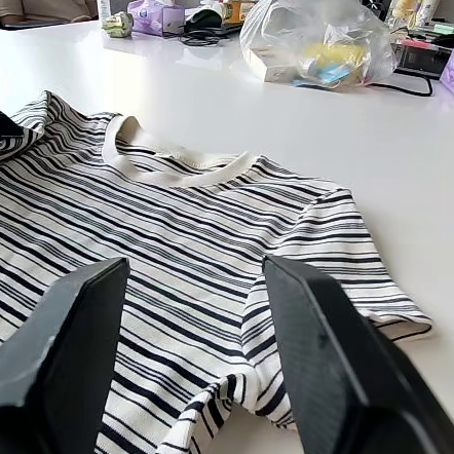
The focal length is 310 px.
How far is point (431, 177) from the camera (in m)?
0.317
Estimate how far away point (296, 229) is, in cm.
22.1
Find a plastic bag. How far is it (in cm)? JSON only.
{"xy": [314, 38], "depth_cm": 54.5}
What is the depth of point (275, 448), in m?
0.127
